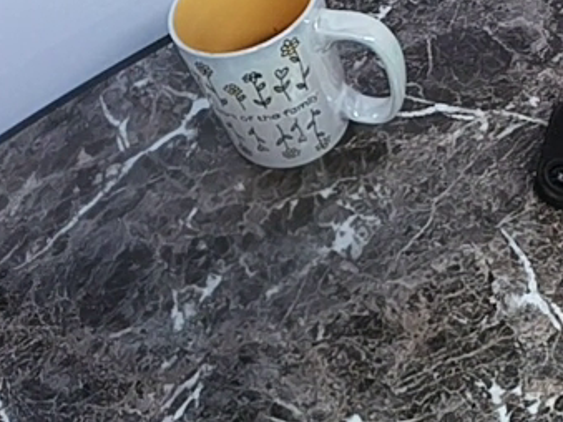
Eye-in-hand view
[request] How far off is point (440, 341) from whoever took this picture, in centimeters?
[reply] I'd estimate 30.5 cm.
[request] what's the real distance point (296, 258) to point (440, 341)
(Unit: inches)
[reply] Straight line: 4.0 in.
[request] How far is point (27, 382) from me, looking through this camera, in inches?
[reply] About 14.0 in.
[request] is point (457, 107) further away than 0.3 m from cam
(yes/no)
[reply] yes
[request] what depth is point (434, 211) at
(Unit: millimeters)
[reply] Point (434, 211) sits about 341 mm away.
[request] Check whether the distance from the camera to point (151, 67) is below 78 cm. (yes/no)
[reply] yes
